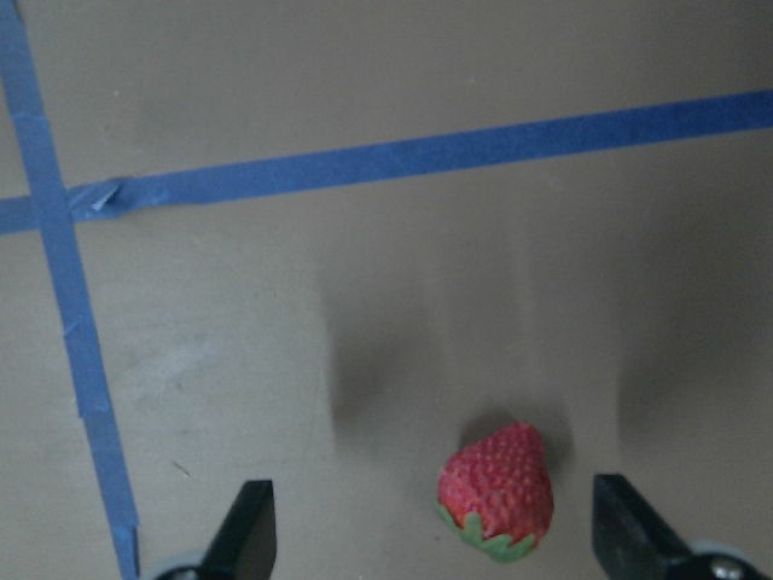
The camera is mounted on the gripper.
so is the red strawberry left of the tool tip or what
no
